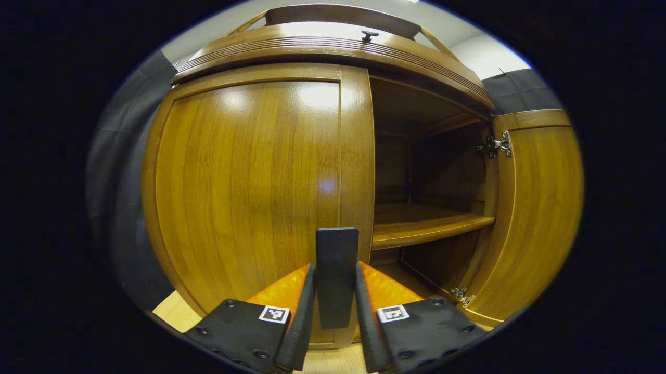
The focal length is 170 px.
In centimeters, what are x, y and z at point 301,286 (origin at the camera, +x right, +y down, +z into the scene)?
(-2.2, 7.9, 9.8)

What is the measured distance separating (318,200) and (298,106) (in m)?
0.100

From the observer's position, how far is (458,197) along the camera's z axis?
30.5cm

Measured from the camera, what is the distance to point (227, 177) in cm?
13.0

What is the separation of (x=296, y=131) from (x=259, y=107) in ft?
0.157

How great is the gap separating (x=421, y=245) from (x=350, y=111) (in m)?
0.500

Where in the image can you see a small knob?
[369,35]

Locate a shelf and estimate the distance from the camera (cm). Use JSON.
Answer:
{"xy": [426, 226], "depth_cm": 21.5}

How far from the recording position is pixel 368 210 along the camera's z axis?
0.154 m

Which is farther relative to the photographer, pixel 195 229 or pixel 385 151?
pixel 385 151

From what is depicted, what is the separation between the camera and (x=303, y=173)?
142 mm

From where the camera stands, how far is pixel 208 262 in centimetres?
13.1

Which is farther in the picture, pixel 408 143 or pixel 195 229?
pixel 408 143

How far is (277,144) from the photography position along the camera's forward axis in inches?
5.33

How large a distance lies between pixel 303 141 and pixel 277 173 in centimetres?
3.9

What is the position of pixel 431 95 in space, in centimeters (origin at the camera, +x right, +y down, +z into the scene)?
(14.2, -15.4, 17.1)

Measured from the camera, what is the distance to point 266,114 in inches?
5.12

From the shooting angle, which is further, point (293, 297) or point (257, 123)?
point (257, 123)

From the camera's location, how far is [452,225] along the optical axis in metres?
0.204
